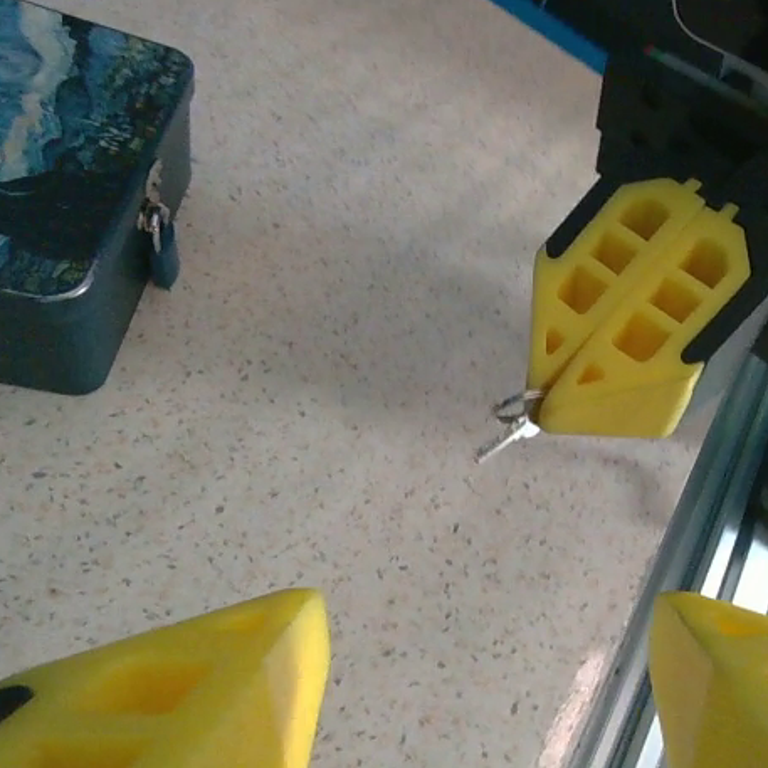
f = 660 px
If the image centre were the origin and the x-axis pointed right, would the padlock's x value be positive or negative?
negative
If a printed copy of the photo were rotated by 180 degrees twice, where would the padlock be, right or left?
left
